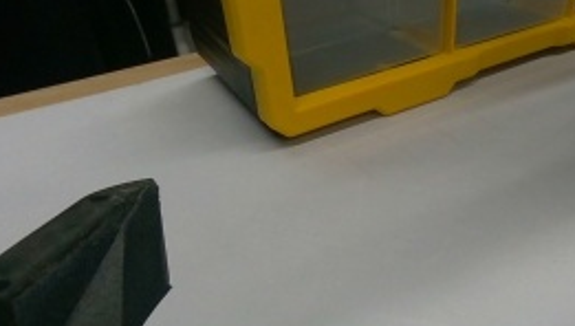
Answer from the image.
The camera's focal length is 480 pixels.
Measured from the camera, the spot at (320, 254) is 20.9 cm away.
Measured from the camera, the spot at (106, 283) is 7.6 cm away.
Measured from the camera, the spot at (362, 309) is 18.0 cm away.
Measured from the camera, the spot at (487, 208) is 21.7 cm away.
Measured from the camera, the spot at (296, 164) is 27.3 cm away.
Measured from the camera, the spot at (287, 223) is 23.0 cm away.
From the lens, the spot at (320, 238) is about 21.7 cm away.
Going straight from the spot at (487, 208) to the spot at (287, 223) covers 9.6 cm.
